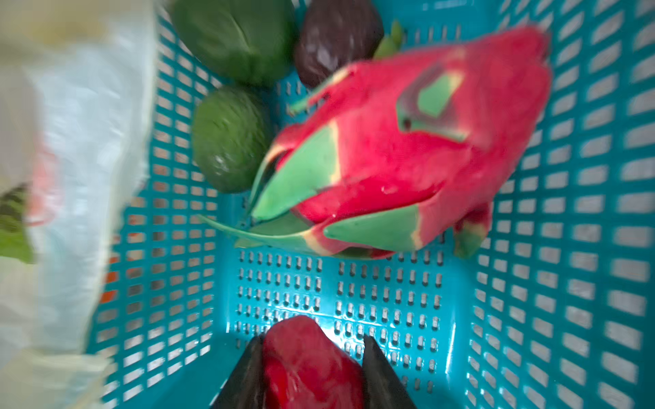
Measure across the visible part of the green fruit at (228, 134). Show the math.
Real span ≈ 6.4 cm
Edges: (208, 181), (248, 91)
Apparent span = √((248 - 208)² + (181 - 91)²) = 98 px
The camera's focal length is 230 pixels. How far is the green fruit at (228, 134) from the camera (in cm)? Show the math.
Distance = focal length × real span / apparent span = 230 × 6.4 / 98 = 15.0 cm
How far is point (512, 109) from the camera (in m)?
0.080
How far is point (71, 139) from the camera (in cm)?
10.5
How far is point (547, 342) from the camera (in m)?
0.104
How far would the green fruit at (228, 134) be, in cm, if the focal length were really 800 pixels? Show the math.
Distance = focal length × real span / apparent span = 800 × 6.4 / 98 = 52.2 cm
